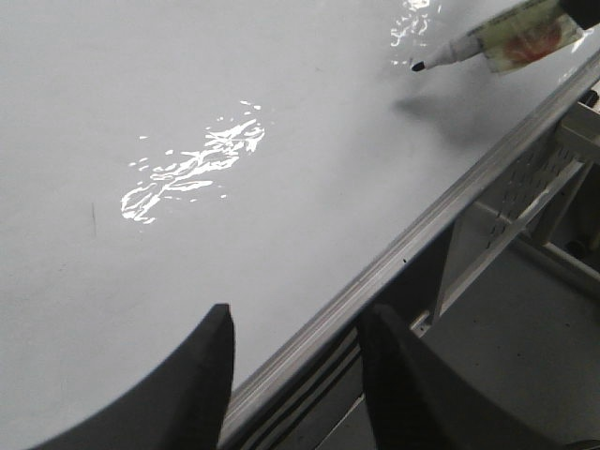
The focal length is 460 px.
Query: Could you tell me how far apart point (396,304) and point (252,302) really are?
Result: 33.2 cm
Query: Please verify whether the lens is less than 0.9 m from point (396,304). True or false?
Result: true
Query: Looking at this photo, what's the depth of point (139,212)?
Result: 24.0 cm
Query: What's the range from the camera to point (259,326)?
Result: 27.4 cm
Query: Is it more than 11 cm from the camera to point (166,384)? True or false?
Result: false
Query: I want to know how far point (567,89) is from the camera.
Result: 37.6 cm
